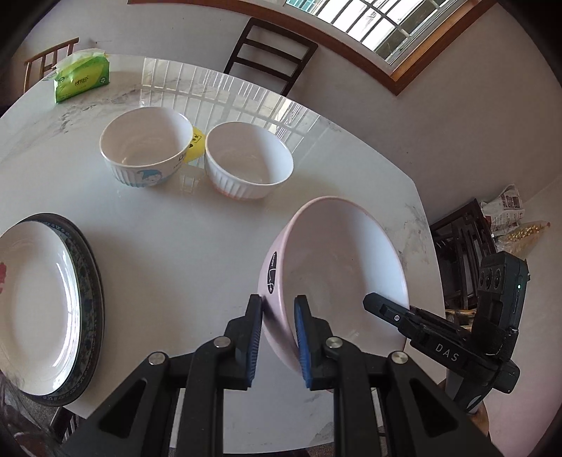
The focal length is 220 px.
For this image, determine the depth of pixel (x=328, y=71). No need to be exact. Spell it out.
Seventy-six centimetres.

For this image, determine the depth of pixel (x=412, y=101). No need to be exact. Spell it out.
Eighty centimetres.

For this image, determine the depth of pixel (x=406, y=126). No need to be exact. Spell it out.
Ninety-five centimetres.

For this image, determine the depth of pixel (x=268, y=318). No need to be exact. Spell it out.
Eleven centimetres.

For this image, determine the depth of pixel (x=124, y=116). No need to be exact. Spell it out.
Eighteen centimetres.

For this image, determine the depth of pixel (x=118, y=234). No need to be exact. Spell it out.
Eighteen centimetres.

